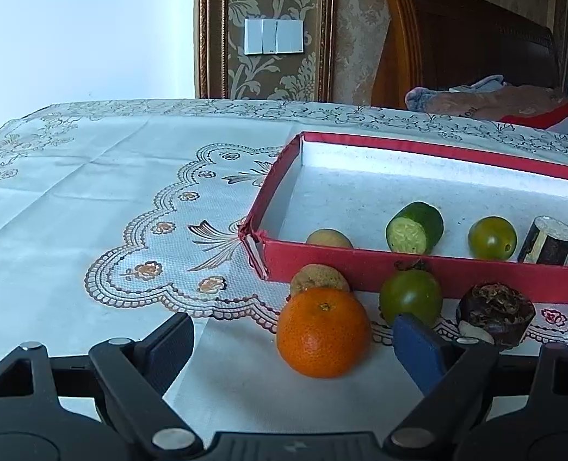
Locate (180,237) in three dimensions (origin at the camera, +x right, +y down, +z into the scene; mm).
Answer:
(-73, 5, 282)

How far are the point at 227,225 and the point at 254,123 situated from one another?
267 mm

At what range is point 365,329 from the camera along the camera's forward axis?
0.581ft

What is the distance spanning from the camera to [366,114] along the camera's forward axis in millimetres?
607

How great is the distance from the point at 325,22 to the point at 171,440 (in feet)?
3.721

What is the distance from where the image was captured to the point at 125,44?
785mm

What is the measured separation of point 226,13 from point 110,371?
925 millimetres

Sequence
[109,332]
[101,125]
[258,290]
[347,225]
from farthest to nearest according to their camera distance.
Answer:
[101,125] → [347,225] → [258,290] → [109,332]

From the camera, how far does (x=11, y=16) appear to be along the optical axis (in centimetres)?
61.8

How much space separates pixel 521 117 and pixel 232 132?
105.9 centimetres

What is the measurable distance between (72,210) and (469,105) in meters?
1.119

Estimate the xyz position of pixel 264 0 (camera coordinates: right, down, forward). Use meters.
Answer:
(-0.050, -0.558, 0.880)

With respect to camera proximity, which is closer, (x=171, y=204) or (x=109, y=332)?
(x=109, y=332)

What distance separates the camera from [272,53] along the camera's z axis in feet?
3.123

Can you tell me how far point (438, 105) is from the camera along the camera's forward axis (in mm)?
1090

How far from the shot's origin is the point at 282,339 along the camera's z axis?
0.175 metres

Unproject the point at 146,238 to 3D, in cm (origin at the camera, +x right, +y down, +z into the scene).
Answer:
(-9.8, 0.6, 28.0)

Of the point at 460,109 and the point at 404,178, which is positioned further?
the point at 460,109

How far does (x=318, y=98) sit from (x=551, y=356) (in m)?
1.104

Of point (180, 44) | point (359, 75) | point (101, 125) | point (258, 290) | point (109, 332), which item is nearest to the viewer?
point (109, 332)

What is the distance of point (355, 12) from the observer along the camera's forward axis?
1.116 m

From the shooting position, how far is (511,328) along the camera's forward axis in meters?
0.182

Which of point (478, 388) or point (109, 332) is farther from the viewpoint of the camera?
point (109, 332)
